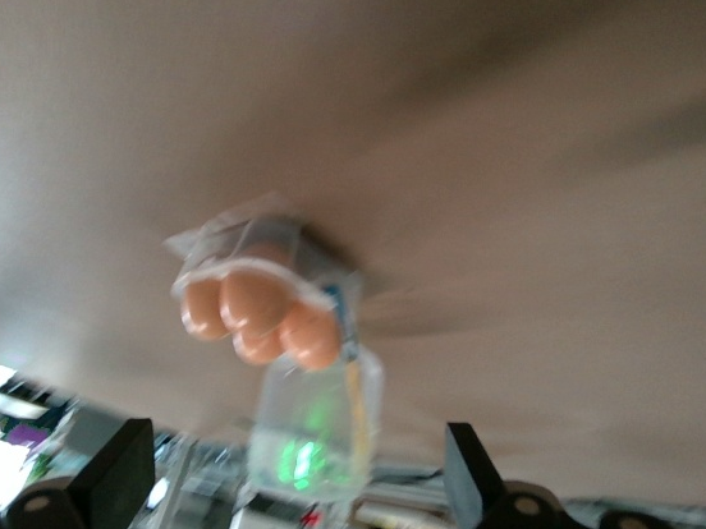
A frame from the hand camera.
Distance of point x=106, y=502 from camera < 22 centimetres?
Yes.

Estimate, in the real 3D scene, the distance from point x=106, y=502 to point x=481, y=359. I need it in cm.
About 33.6 centimetres.

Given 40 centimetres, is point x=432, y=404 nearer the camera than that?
No.

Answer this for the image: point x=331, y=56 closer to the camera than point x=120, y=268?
Yes.

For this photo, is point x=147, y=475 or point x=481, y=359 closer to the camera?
Point x=147, y=475.

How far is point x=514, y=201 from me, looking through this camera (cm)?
About 23.6 centimetres.

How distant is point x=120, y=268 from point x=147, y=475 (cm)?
About 31.5 centimetres.

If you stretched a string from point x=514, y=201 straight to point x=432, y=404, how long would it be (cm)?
About 36.5 centimetres.

